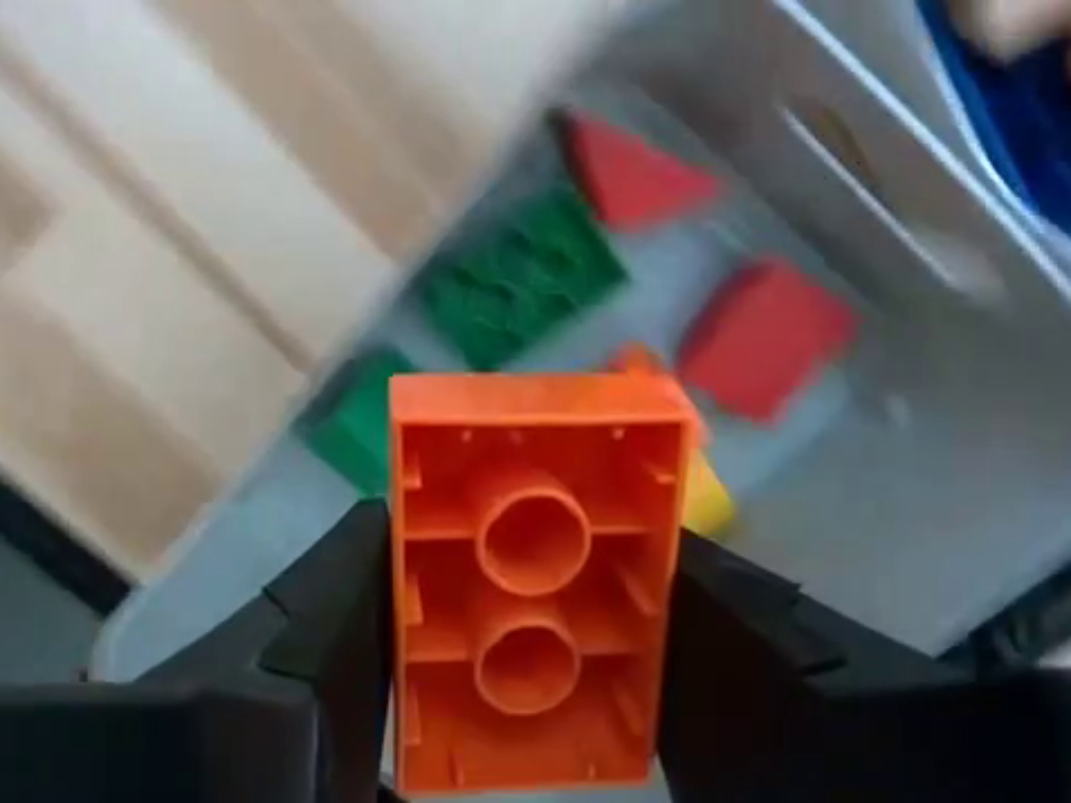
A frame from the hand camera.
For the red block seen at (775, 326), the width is 4 centimetres.
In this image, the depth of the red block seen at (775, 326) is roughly 20 centimetres.
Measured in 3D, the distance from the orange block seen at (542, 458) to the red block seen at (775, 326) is 14 centimetres.
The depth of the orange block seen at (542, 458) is 9 centimetres.
